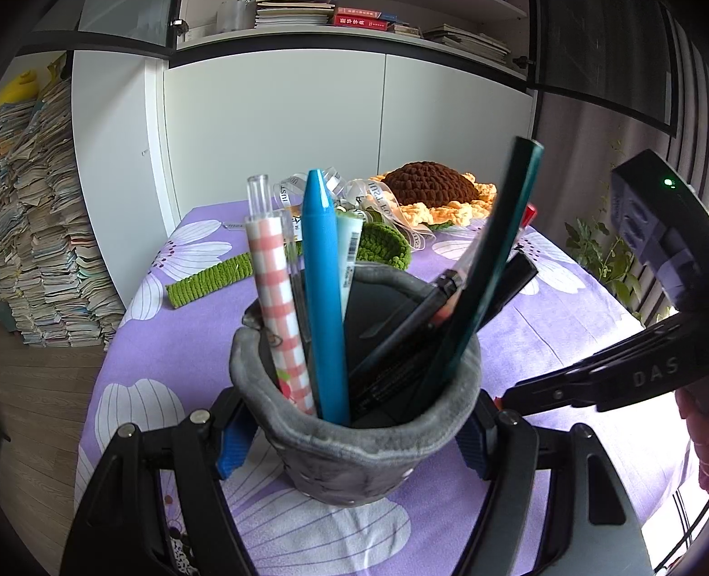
- the surface at (331, 472) distance to camera: 6.2 cm
- the surface at (475, 104) distance from lens: 60.2 cm
- the surface at (144, 264) distance from viewpoint: 57.0 cm
- range the surface at (263, 113) to the surface at (144, 264): 47.9 cm
- depth reading for the surface at (464, 243): 34.6 cm
- closer to camera (the surface at (263, 113) vs the surface at (420, 373)): The surface at (420, 373)
- viewer distance to the surface at (357, 398): 9.0 cm
